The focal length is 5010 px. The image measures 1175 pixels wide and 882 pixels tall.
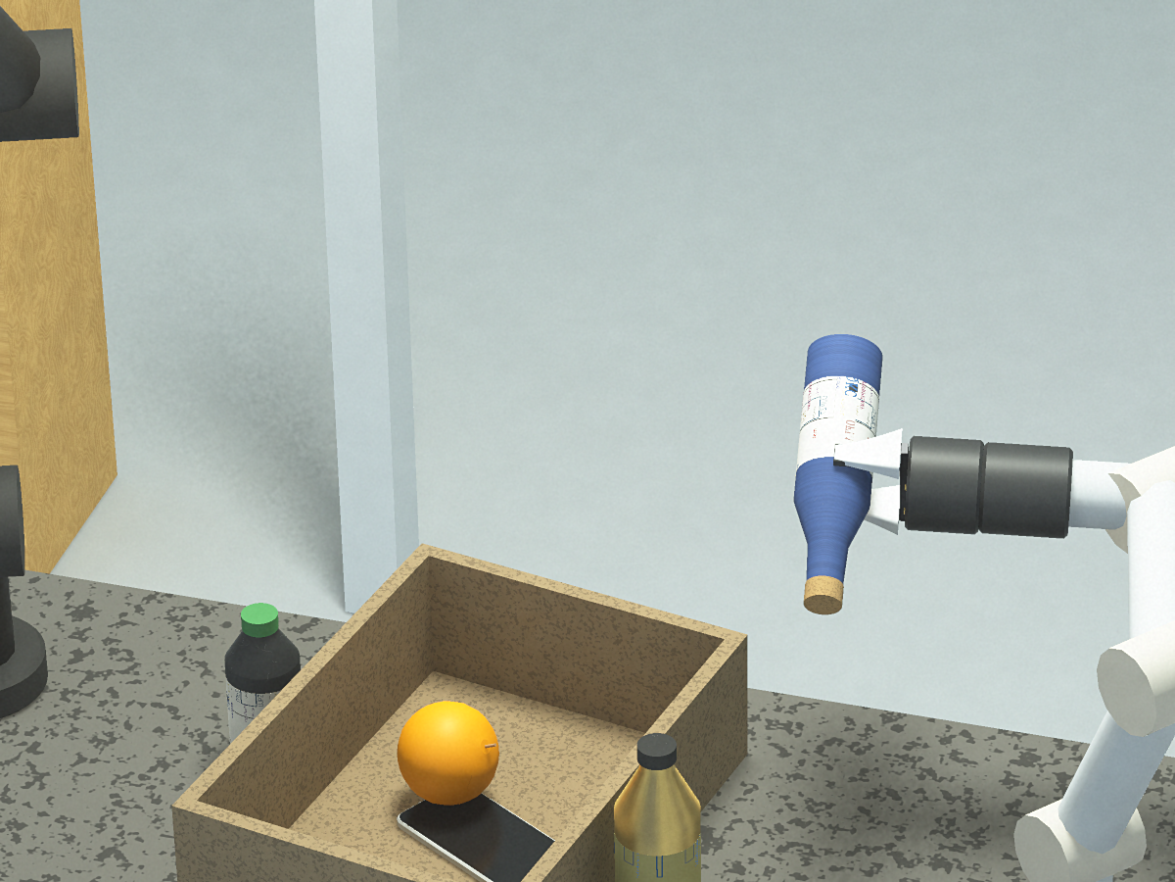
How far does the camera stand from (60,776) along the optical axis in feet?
13.424

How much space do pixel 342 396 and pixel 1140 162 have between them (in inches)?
55.98

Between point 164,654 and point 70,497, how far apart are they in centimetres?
150.4

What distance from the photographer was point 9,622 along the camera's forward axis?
4158 mm

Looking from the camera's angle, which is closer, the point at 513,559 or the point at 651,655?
the point at 651,655

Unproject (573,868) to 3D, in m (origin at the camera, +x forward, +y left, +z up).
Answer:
(3.822, 0.011, -0.326)

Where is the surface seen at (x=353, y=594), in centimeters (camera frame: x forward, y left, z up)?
(559.7, 26.1, -17.1)

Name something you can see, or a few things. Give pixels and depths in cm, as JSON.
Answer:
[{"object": "bottle", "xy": [657, 819], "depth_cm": 378.5}]

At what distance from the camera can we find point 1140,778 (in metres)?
3.662

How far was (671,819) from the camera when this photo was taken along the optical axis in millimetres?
3787

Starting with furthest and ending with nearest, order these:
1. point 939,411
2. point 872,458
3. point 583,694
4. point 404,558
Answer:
point 939,411 → point 404,558 → point 583,694 → point 872,458

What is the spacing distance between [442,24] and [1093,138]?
0.917 meters

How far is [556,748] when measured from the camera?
410.9 cm

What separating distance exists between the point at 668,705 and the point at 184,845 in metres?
0.450

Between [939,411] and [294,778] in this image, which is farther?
[939,411]

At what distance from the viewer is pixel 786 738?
412.0 centimetres

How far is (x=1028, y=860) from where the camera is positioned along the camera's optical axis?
3.773m

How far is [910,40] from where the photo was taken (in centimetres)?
672.3
